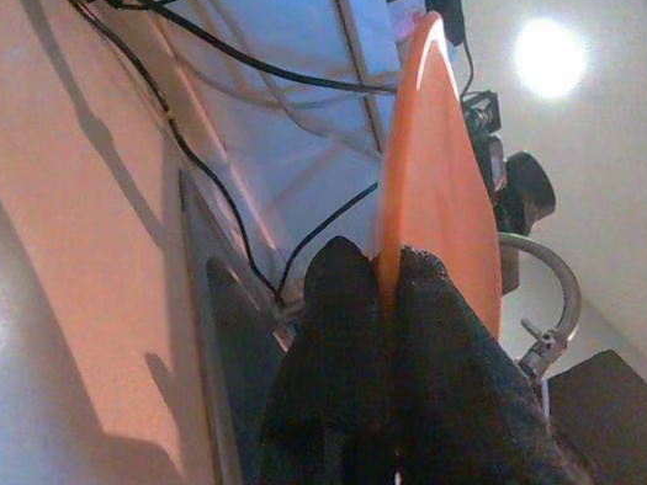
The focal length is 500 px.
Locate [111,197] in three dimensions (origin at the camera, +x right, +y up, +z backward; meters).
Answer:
(-0.104, 0.022, -0.246)

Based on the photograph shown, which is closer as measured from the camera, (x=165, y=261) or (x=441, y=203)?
(x=441, y=203)

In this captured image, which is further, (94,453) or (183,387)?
(183,387)

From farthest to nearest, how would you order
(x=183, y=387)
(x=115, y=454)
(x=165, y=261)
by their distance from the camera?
(x=165, y=261), (x=183, y=387), (x=115, y=454)

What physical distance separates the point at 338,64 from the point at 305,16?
56mm

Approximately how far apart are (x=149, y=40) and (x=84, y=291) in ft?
1.02

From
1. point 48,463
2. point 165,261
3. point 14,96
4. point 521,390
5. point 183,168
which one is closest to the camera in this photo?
point 521,390

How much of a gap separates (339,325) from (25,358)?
102 mm

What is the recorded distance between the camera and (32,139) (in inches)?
7.40

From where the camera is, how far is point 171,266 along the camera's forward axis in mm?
290

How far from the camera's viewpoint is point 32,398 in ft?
0.42

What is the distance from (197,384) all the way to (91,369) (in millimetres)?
96

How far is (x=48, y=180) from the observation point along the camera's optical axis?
0.610ft

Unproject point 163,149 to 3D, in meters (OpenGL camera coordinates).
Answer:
(-0.127, 0.074, -0.395)

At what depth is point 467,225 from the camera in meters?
0.21

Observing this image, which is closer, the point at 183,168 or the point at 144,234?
the point at 144,234

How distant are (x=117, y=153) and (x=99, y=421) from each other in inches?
6.91

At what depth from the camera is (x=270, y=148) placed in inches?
20.61

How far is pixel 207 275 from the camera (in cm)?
36.0

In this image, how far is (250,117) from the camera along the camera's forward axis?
1.624ft

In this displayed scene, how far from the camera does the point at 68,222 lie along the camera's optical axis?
0.614 feet

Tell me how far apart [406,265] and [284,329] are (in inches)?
21.19

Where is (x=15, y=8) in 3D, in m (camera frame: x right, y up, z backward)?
(-0.142, 0.108, -0.227)
